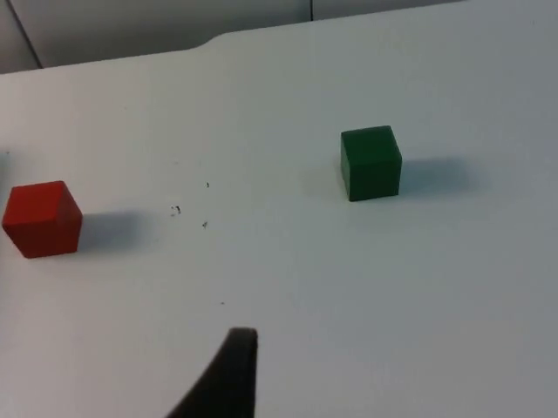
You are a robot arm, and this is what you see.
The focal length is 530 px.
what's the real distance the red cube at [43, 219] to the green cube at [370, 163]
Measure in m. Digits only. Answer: 0.299
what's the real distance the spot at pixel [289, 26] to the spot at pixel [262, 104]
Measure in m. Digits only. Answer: 0.174
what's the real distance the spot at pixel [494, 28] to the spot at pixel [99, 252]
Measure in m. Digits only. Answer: 0.561
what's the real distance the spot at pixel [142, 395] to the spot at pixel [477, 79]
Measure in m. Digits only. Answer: 0.502
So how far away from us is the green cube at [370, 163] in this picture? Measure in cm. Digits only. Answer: 48.8
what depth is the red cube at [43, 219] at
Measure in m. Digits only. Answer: 0.478
